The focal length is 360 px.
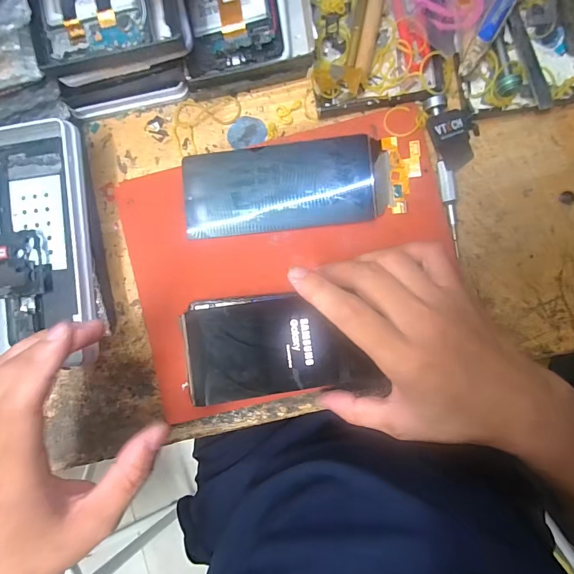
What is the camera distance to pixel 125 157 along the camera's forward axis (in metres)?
0.30

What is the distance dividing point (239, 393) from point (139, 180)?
0.19 metres

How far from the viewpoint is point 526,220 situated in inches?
11.09

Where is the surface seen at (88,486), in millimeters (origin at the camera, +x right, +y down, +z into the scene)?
(-119, 120, 216)

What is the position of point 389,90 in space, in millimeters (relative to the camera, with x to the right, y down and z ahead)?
(82, -156, 285)

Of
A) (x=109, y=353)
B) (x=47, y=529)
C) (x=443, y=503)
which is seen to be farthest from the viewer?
(x=109, y=353)

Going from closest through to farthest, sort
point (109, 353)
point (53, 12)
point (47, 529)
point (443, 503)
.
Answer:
1. point (47, 529)
2. point (53, 12)
3. point (443, 503)
4. point (109, 353)

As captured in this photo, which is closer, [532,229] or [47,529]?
[47,529]

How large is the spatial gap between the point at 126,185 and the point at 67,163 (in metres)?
0.05

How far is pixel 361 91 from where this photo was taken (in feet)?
0.94

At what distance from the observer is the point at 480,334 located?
0.731 feet

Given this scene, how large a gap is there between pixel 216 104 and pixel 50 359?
0.749ft

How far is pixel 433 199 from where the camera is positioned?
11.05 inches

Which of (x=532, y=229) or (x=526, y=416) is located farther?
(x=532, y=229)

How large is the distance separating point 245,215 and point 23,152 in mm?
176

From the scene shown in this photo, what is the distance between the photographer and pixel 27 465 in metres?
0.18

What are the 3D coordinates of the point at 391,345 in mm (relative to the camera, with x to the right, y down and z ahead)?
(61, 34, 209)

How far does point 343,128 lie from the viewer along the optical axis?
0.29 m

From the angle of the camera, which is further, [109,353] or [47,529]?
[109,353]

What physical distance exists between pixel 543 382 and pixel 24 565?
0.32 meters

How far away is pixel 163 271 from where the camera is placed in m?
0.29

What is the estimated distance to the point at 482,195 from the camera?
0.28 metres

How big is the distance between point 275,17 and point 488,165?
19.5cm
